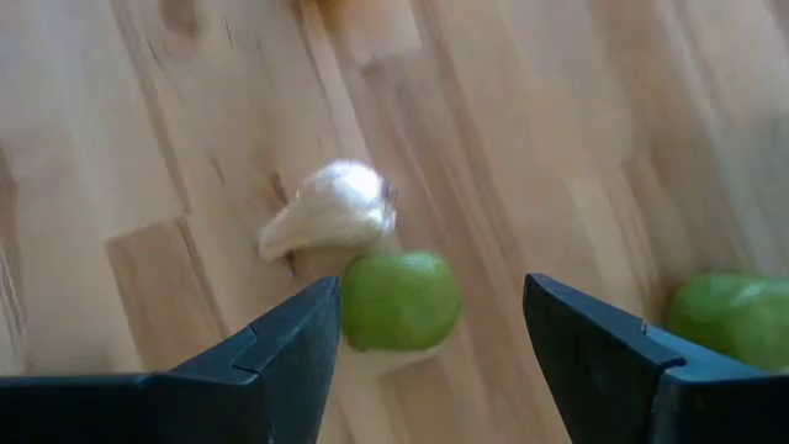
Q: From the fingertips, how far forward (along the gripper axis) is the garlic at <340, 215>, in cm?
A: Approximately 5.2 cm.
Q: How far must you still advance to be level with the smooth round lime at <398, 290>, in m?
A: Around 0.038 m forward.
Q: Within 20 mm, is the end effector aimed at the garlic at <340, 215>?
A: No
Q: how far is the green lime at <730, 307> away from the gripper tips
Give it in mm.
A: It measures 136 mm.
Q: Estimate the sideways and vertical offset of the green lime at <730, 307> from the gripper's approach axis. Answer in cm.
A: The gripper should go 12.4 cm right and 3.4 cm down.
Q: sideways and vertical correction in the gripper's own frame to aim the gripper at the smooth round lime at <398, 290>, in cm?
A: You'd move 1.2 cm left and 2.2 cm down.
